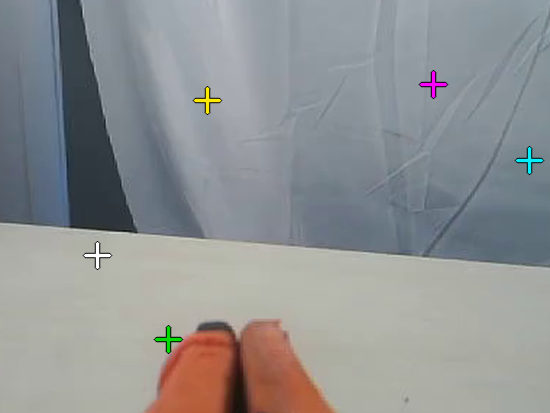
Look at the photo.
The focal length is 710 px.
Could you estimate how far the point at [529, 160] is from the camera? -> 80.8 centimetres.
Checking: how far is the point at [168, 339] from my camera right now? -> 54.9 centimetres.
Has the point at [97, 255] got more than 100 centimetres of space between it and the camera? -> No.
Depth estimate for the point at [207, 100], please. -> 83.2 centimetres.
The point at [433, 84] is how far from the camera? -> 79.3 centimetres.
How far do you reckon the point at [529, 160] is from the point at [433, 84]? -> 13.5 centimetres.
